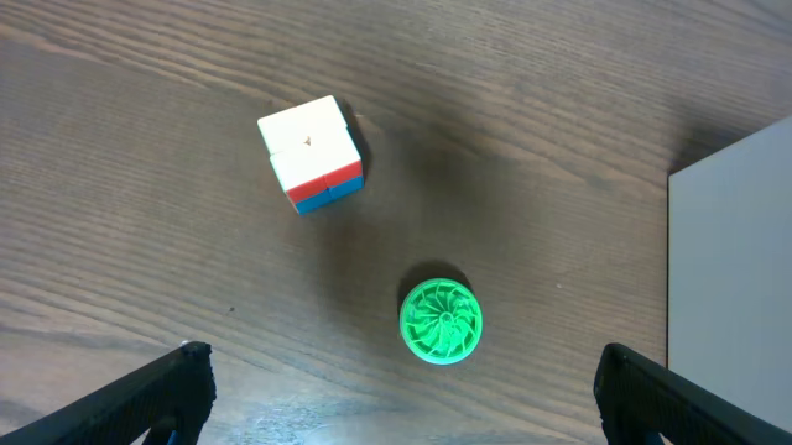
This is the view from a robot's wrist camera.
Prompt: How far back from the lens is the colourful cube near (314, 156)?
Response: 23.7 cm.

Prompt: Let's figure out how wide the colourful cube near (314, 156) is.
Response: 4.9 cm.

